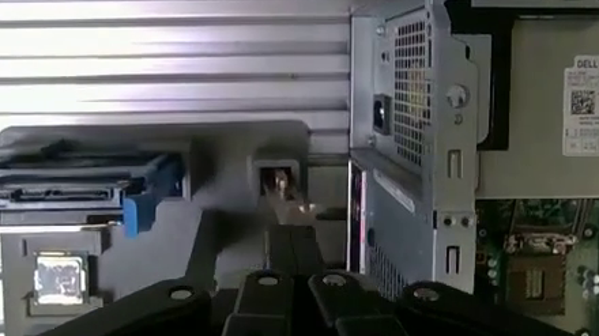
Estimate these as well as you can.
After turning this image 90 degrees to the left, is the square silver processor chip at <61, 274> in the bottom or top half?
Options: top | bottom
bottom
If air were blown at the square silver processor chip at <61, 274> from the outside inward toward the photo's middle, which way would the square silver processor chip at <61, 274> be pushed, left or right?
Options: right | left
right
